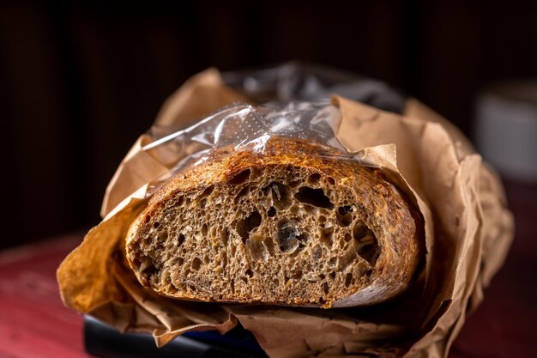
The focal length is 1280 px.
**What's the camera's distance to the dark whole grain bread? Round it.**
The dark whole grain bread sits about 55 centimeters away.

